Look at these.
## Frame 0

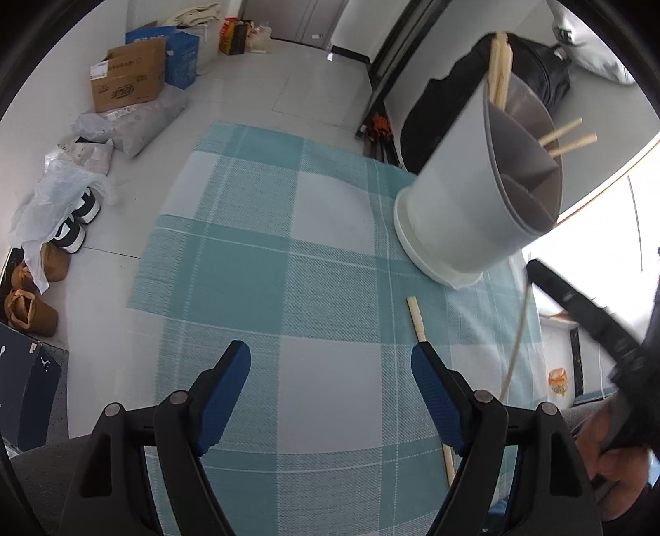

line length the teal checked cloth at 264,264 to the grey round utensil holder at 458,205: 137 mm
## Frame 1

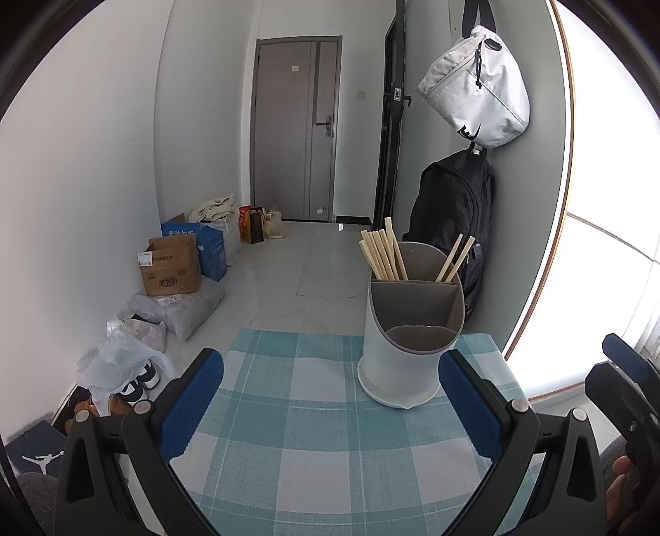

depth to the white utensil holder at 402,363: 239 mm
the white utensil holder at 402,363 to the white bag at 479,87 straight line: 449 mm
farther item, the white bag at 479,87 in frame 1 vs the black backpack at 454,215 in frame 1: The black backpack
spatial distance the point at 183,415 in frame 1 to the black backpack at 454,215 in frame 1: 517 mm
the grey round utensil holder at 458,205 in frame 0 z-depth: 151 mm
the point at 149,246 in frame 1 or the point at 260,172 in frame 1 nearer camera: The point at 149,246 in frame 1
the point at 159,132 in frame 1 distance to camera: 913 mm
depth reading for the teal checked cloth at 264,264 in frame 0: 166 mm
